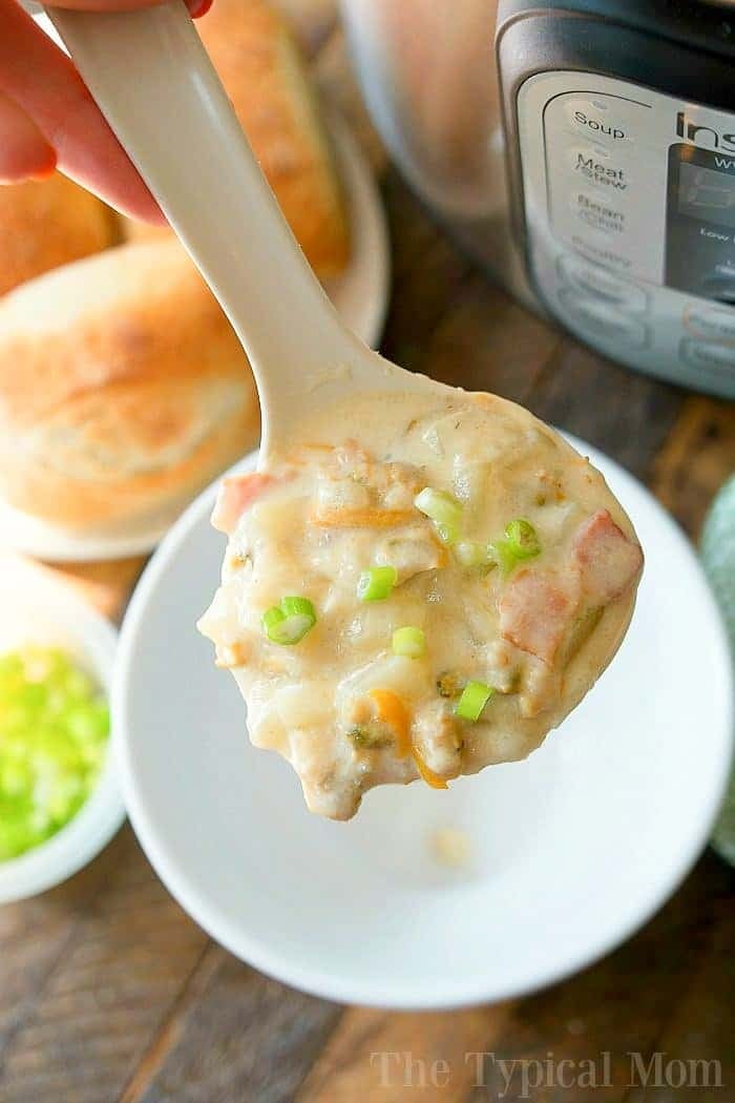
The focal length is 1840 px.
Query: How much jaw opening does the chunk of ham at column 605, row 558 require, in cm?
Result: 1.7 cm
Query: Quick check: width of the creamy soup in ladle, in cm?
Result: 8.2 cm
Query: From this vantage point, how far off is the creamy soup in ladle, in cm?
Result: 36.1 cm
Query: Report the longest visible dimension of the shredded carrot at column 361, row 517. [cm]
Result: 2.0 cm
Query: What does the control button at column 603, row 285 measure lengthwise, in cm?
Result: 2.4 cm
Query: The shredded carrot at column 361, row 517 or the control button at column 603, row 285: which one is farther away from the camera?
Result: the control button
